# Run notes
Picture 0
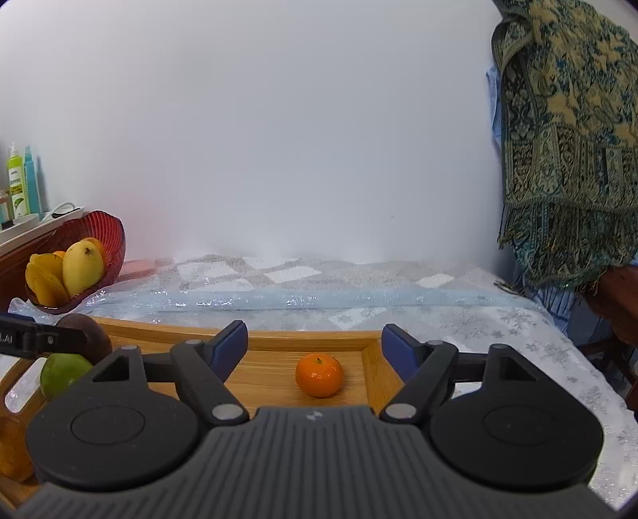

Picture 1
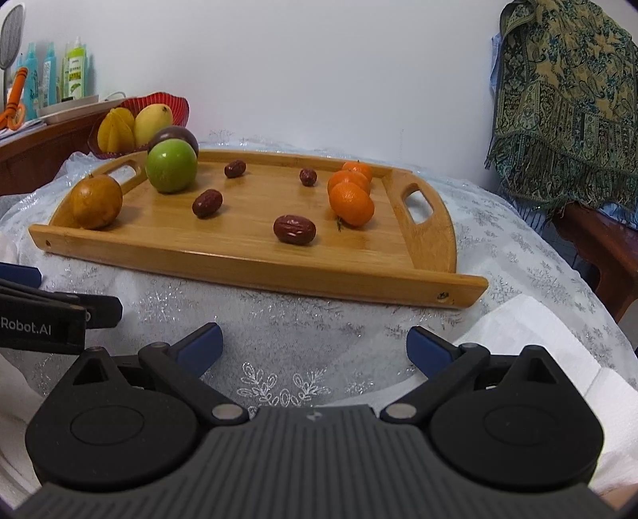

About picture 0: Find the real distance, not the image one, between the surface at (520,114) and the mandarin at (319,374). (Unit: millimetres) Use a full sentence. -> The real-world distance between the surface at (520,114) and the mandarin at (319,374) is approximately 576 mm.
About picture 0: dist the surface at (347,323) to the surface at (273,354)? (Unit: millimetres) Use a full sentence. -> The distance separating the surface at (347,323) and the surface at (273,354) is roughly 103 mm.
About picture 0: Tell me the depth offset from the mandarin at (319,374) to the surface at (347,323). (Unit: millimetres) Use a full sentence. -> The surface at (347,323) is more remote from the camera than the mandarin at (319,374) by 124 mm.
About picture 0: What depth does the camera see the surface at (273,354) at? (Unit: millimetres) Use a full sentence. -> The estimated depth of the surface at (273,354) from the camera is 266 mm.
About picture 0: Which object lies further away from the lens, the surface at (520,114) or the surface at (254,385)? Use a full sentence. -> As for the surface at (520,114) and the surface at (254,385), the farther away is the surface at (520,114).
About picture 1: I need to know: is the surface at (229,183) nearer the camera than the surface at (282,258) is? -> no
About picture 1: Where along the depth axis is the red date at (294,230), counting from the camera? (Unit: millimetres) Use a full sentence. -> The red date at (294,230) has a depth from the camera of 219 mm.
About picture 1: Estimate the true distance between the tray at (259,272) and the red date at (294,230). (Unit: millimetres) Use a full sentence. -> Measured in 3D, the distance from the tray at (259,272) to the red date at (294,230) is 51 mm.
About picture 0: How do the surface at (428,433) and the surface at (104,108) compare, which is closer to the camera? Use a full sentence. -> Of the surface at (428,433) and the surface at (104,108), the shallower in depth is the surface at (428,433).
